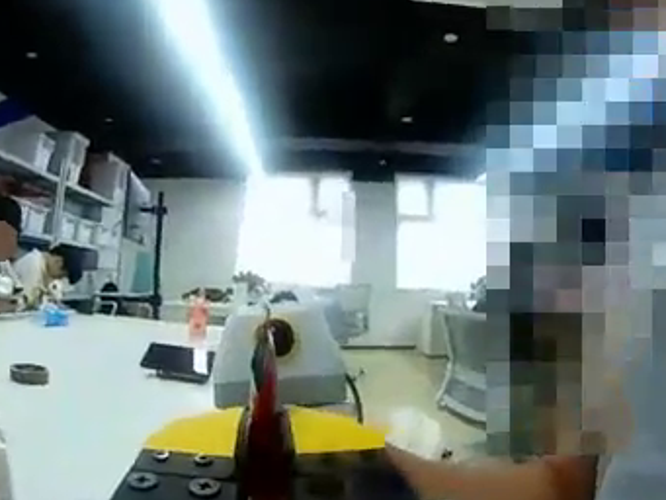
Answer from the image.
Q: For this image, determine the depth of the surface at (108, 430). I need it in meters.
A: 0.48m.
Q: For this image, determine the depth of the surface at (415, 163). I need it in meters.
A: 5.13m.
Q: For this image, determine the depth of the surface at (65, 186). I need it in meters.
A: 3.30m.
Q: For this image, determine the depth of the surface at (108, 463). I need it in meters.
A: 0.38m.
Q: For this image, determine the depth of the surface at (268, 100). I need it in meters.
A: 3.76m.
Q: For this image, determine the depth of the surface at (196, 84). I need it in meters.
A: 3.43m.
Q: Estimate how far from the lens the surface at (8, 309) is. I need it in meters.
A: 1.29m.
